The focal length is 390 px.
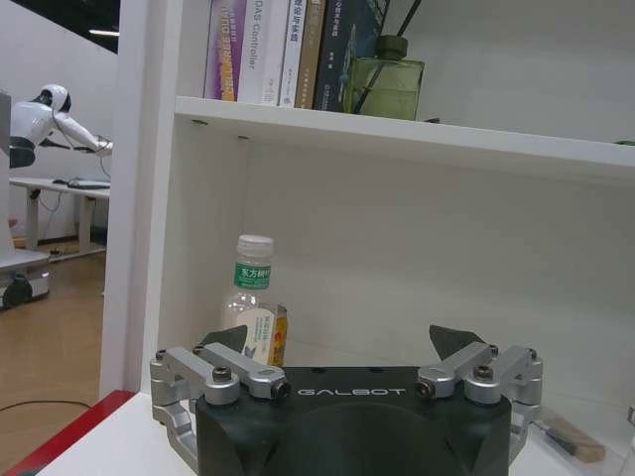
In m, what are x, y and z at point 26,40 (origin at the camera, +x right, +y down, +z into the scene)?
(-2.580, -1.797, 3.430)

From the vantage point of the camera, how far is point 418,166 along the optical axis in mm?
604

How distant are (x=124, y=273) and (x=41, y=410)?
1252 mm

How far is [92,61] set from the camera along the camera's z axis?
4106 mm

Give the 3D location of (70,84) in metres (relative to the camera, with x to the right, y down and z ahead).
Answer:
(-2.472, -1.586, 3.869)

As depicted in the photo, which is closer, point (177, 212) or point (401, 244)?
point (177, 212)

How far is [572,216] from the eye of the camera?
1.888 ft

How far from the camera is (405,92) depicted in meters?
0.474

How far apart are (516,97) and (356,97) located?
0.838ft

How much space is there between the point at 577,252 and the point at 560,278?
46mm

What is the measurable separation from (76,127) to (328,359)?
8.597 feet

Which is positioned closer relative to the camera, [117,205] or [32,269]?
[117,205]

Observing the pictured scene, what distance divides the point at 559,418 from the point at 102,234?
4578 millimetres

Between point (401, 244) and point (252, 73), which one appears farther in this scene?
point (401, 244)

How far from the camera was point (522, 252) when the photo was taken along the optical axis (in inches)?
23.40

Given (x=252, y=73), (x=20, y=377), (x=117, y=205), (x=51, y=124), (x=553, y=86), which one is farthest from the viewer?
(x=51, y=124)

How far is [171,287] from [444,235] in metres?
0.405

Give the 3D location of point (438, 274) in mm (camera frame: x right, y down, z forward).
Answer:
(190, 49, 621)

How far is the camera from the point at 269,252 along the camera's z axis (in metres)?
0.448

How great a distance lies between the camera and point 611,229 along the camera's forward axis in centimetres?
56.9

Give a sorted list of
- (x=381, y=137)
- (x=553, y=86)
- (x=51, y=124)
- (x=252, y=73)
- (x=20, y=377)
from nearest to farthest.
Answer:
1. (x=381, y=137)
2. (x=252, y=73)
3. (x=553, y=86)
4. (x=20, y=377)
5. (x=51, y=124)

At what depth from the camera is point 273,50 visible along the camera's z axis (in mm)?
437

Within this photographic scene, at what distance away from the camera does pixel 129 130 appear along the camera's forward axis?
683mm
